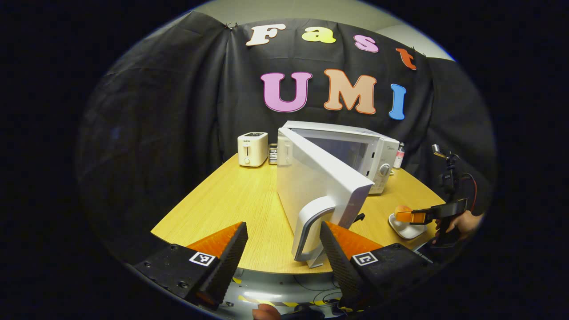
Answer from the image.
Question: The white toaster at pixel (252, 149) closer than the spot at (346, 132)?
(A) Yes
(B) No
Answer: B

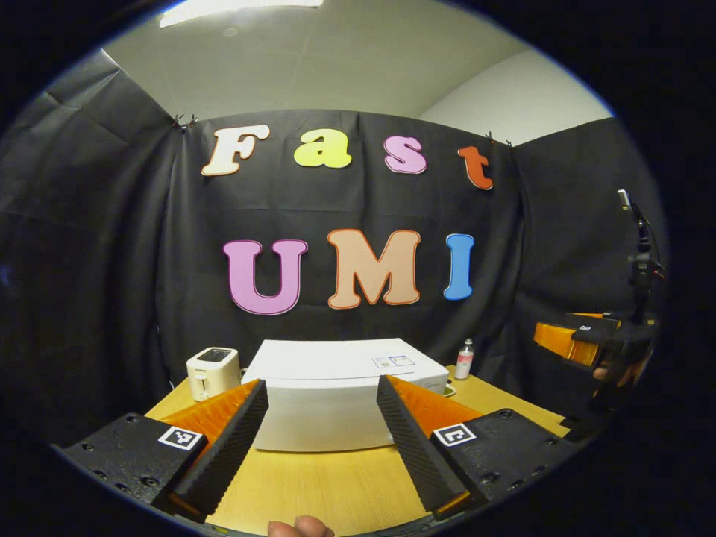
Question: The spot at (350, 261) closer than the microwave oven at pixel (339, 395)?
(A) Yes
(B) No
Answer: B

